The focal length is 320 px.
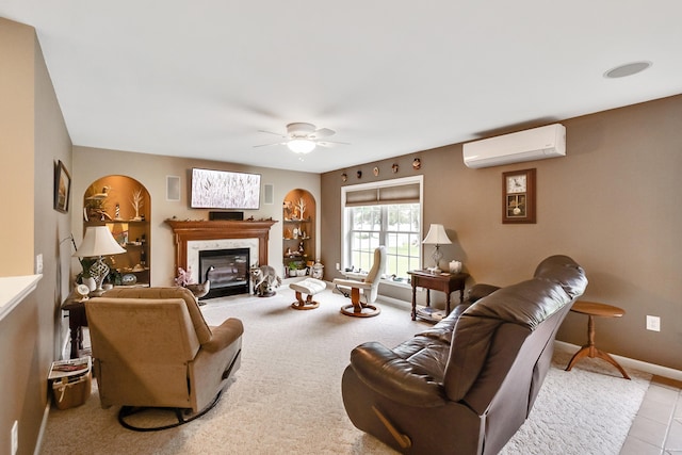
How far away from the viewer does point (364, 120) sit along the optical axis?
11.1 feet

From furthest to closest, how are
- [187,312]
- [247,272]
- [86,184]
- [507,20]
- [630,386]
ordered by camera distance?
[247,272] → [86,184] → [630,386] → [187,312] → [507,20]

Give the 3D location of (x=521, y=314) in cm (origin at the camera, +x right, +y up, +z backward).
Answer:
(71, -34, -125)

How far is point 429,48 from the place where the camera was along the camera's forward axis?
6.48 ft

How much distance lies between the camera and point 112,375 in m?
2.15

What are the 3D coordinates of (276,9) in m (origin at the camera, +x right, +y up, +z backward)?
(-0.33, 1.10, -1.61)

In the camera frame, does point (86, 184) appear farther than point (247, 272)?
No

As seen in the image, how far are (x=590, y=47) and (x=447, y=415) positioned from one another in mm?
2303

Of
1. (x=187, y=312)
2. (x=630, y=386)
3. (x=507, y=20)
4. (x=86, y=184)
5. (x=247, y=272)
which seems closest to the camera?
(x=507, y=20)

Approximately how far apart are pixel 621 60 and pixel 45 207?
3.94 metres

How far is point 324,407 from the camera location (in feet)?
7.78

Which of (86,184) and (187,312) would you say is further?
(86,184)

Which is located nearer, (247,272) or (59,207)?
(59,207)

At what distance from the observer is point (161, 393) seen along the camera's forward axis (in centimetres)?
215

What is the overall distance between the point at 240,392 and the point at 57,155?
252 centimetres

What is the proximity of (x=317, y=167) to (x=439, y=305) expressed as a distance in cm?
338

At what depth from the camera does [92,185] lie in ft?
16.0

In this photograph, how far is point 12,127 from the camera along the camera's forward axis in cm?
165

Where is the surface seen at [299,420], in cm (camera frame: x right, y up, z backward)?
(-29, -134, -222)

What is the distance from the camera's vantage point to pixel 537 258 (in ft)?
11.8

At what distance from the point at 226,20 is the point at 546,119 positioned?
322cm

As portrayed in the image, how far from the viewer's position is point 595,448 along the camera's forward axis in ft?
6.41

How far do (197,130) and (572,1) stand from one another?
3.55 m
